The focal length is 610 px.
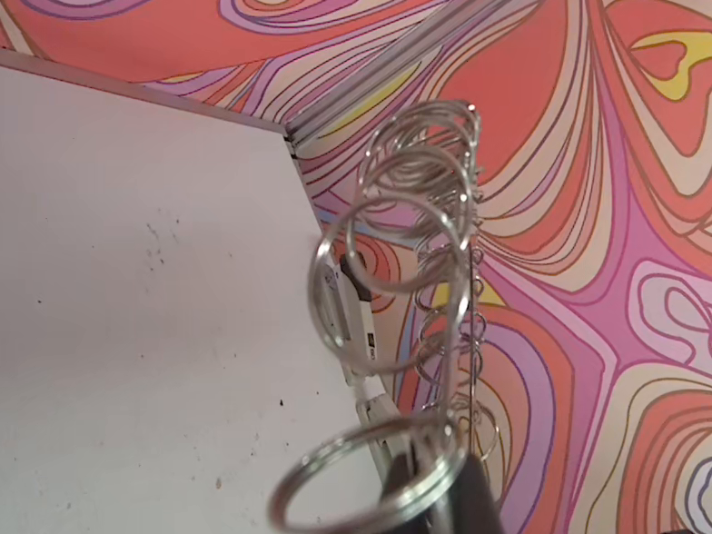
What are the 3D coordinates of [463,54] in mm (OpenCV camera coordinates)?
(161, -296, 858)

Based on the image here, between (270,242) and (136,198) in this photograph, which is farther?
(270,242)

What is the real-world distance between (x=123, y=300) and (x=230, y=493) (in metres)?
0.182

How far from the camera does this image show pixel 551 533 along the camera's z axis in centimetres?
82.1

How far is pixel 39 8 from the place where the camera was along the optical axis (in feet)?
1.901

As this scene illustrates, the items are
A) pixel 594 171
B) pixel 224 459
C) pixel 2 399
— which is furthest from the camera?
pixel 594 171

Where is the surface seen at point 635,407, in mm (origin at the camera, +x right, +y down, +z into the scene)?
(347, 158, 758)

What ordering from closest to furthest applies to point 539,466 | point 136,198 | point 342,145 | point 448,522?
point 448,522, point 136,198, point 539,466, point 342,145

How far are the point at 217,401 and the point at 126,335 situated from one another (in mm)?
104

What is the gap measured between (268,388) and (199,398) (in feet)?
0.306

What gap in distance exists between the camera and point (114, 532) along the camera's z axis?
0.491m

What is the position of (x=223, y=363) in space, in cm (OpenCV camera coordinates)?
(-12.4, 8.2, 64.0)

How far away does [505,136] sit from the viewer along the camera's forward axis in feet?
2.717

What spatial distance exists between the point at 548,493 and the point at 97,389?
22.37 inches

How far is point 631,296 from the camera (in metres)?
0.751

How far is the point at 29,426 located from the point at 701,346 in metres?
0.678

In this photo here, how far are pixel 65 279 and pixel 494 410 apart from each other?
0.555 metres

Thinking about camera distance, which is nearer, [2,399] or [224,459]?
[2,399]

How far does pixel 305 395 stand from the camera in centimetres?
71.4

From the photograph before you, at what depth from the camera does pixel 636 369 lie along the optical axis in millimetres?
753

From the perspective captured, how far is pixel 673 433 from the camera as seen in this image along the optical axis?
28.99 inches

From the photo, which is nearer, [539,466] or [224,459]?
[224,459]

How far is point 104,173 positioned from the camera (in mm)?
616
